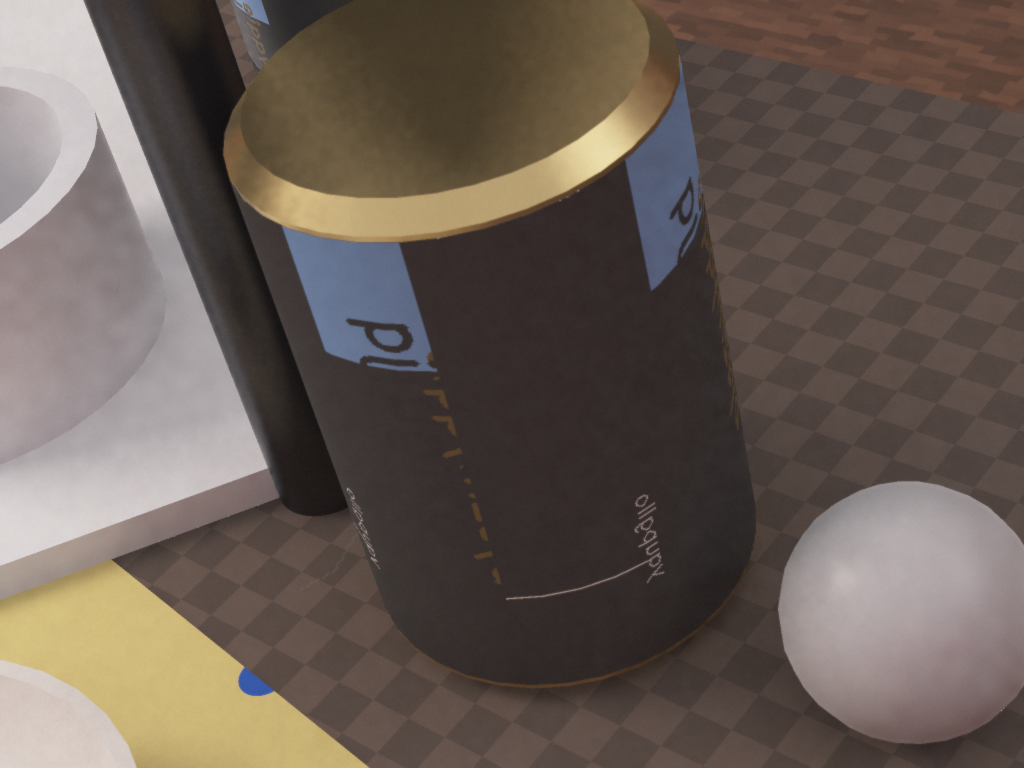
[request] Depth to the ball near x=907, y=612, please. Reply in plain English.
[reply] 29.2 cm.
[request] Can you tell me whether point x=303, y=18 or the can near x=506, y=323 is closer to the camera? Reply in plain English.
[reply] Should be the can near x=506, y=323.
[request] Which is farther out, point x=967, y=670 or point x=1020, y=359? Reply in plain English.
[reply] My answer is point x=1020, y=359.
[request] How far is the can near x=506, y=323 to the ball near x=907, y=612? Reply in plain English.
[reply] About 7.6 cm.
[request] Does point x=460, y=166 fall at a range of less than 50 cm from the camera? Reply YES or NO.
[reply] YES.
